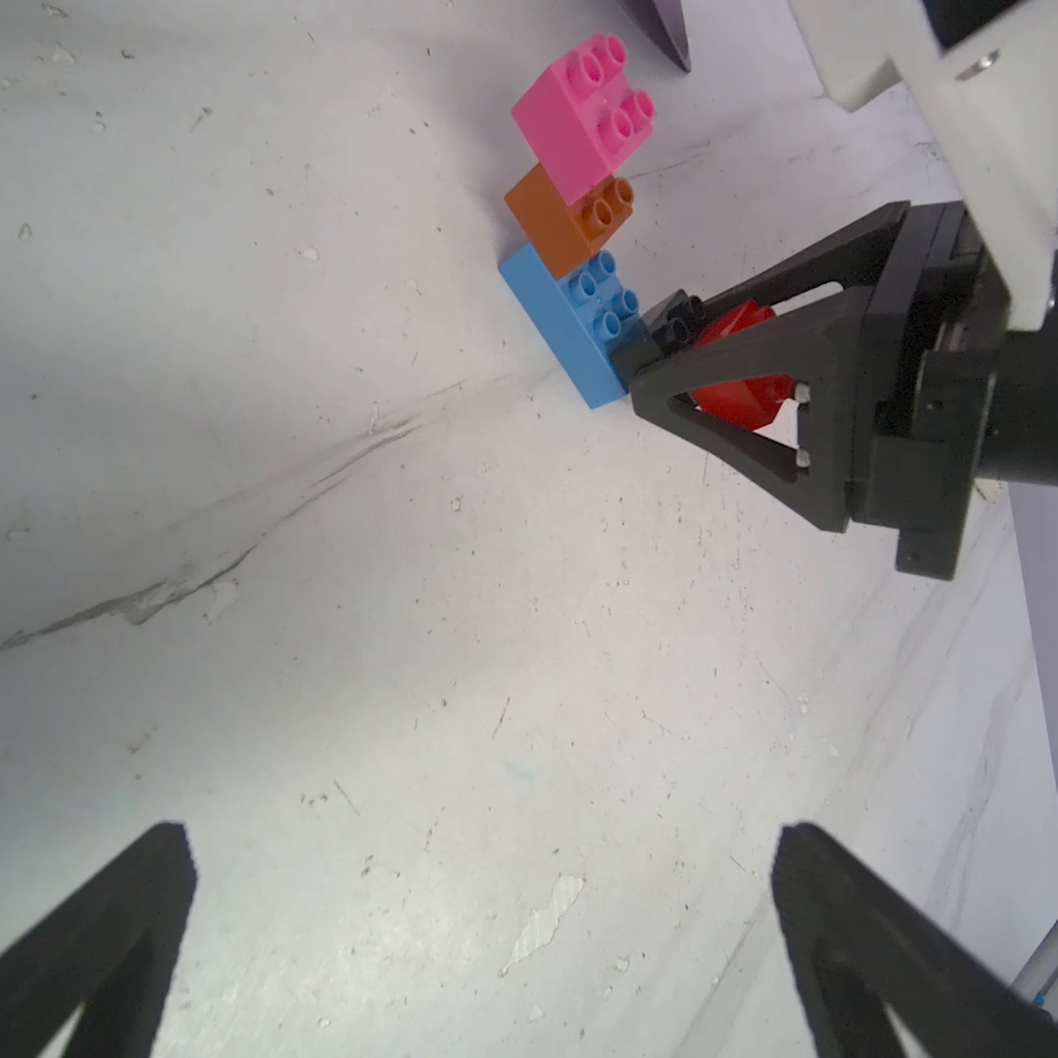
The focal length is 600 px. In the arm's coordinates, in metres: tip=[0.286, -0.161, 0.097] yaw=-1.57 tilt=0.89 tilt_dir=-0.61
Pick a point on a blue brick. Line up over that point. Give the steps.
Blue brick: at (584, 314)
Where the gripper would land: (318, 780)
Error right in the image ≈ 0.080 m
Error up in the image ≈ 0.145 m
Image right, in the arm's axes = (cos(yaw), sin(yaw)) = (cos(-1.57), sin(-1.57)) = (0.001, -1.000)
Image up, in the arm's axes = (-sin(yaw), cos(yaw)) = (1.000, 0.001)
Move = error right × image right + error up × image up = 0.080 × (0.001, -1.000) + 0.145 × (1.000, 0.001) = (0.145, -0.080) m
Target = tip + move = (0.286, -0.161) + (0.145, -0.080) = (0.431, -0.241) m
Distance to move = √(0.145² + (-0.080)²) = 0.166 m
Lined up before moving (within 0.02 m)? 0.166 ≥ 0.02, so no
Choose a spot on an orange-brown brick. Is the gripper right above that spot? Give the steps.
Orange-brown brick: at (567, 233)
Where the gripper would land: (318, 780)
Error right in the image ≈ 0.060 m
Error up in the image ≈ 0.160 m
Image right, in the arm's axes = (cos(yaw), sin(yaw)) = (cos(-1.57), sin(-1.57)) = (0.001, -1.000)
Image up, in the arm's axes = (-sin(yaw), cos(yaw)) = (1.000, 0.001)
Move = error right × image right + error up × image up = 0.060 × (0.001, -1.000) + 0.160 × (1.000, 0.001) = (0.160, -0.060) m
Target = tip + move = (0.286, -0.161) + (0.160, -0.060) = (0.446, -0.221) m
Distance to move = √(0.160² + (-0.060)²) = 0.171 m
Lined up (within 0.02 m)? 0.171 ≥ 0.02, so no
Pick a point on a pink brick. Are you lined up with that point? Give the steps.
Pink brick: at (584, 115)
Where the gripper would land: (318, 780)
Error right in the image ≈ 0.047 m
Error up in the image ≈ 0.178 m
Image right, in the arm's axes = (cos(yaw), sin(yaw)) = (cos(-1.57), sin(-1.57)) = (0.001, -1.000)
Image up, in the arm's axes = (-sin(yaw), cos(yaw)) = (1.000, 0.001)
Move = error right × image right + error up × image up = 0.047 × (0.001, -1.000) + 0.178 × (1.000, 0.001) = (0.178, -0.047) m
Target = tip + move = (0.286, -0.161) + (0.178, -0.047) = (0.464, -0.208) m
Distance to move = √(0.178² + (-0.047)²) = 0.184 m
Lined up (within 0.02 m)? 0.184 ≥ 0.02, so no
